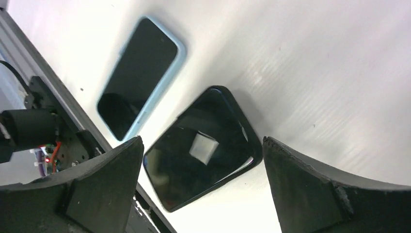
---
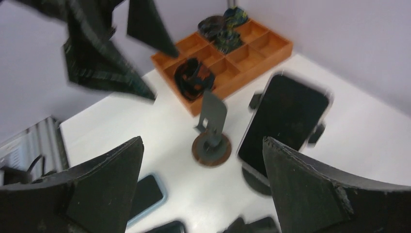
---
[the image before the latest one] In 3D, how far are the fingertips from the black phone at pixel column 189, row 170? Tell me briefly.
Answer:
approx 8 centimeters
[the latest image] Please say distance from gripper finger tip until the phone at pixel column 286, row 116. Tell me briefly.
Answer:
I'd put it at 15 centimeters.
